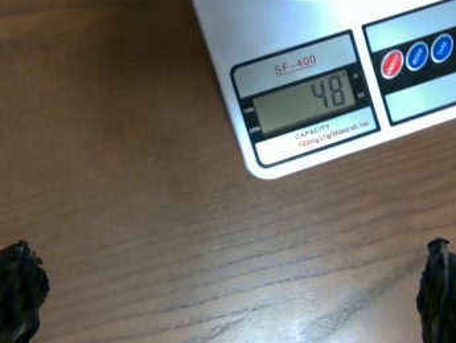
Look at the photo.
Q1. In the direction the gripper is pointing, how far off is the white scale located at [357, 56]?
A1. 14.6cm

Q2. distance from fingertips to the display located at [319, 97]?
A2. 14.3cm

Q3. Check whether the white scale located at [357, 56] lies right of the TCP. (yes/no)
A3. yes

